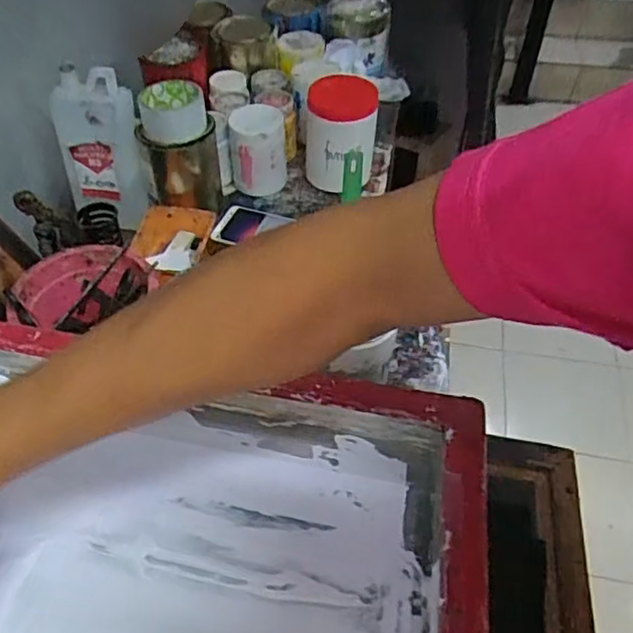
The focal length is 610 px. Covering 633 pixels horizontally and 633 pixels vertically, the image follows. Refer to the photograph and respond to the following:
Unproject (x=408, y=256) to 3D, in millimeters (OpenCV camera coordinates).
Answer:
(42, -28, 288)

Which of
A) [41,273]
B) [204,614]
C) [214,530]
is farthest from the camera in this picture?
[41,273]

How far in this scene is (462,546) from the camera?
1.315 ft

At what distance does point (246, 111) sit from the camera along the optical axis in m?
0.902

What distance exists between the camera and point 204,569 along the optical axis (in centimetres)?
40.9

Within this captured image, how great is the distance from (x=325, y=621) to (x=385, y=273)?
0.790 feet

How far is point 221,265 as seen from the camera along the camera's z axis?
30.1cm

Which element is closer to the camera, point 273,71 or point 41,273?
point 41,273

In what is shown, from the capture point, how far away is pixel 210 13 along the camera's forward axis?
101.3 cm

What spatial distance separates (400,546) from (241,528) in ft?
0.368

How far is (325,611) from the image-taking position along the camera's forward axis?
0.397m

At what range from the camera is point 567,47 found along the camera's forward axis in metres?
2.473

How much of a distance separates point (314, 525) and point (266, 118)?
63.3 centimetres

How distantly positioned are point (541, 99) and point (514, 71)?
1.357 feet

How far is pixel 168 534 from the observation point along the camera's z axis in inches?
16.63

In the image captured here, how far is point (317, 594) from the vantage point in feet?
1.318

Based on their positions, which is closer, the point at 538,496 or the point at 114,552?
the point at 114,552

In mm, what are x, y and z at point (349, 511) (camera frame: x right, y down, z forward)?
(24, 142, 446)

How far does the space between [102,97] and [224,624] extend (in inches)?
25.89

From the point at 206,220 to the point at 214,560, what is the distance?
21.35 inches

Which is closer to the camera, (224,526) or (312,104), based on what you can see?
(224,526)

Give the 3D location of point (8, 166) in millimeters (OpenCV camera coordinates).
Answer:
(-469, -229, 908)

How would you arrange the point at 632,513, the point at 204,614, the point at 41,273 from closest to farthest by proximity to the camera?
1. the point at 204,614
2. the point at 41,273
3. the point at 632,513
